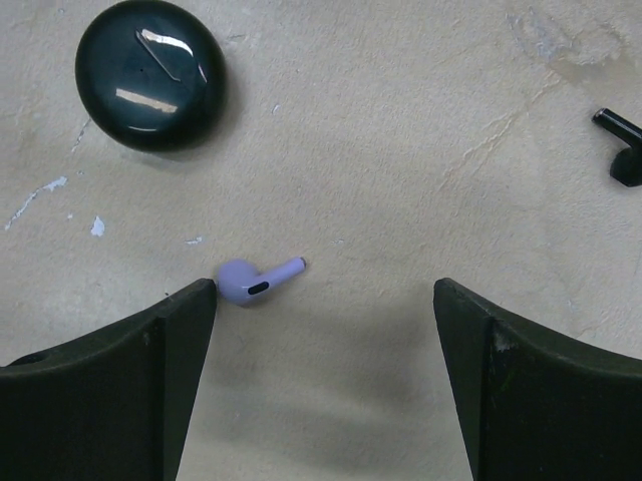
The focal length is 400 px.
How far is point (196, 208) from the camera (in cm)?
15.0
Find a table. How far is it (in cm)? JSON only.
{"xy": [401, 100], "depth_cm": 14.9}
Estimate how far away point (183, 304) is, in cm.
11.7
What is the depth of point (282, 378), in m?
0.160
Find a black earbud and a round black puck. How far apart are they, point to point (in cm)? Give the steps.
Black earbud: pixel (626, 153), depth ~ 15.1 cm
Round black puck: pixel (151, 71), depth ~ 12.4 cm
Gap across the image ~ 17.3 cm
Depth gap = 15.1 - 12.4 = 2.7 cm
Straight-line distance = sqrt(gap across the image**2 + depth gap**2) = sqrt(17.3**2 + 2.7**2) = 17.5 cm
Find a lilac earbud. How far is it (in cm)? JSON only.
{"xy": [256, 281], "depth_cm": 14.3}
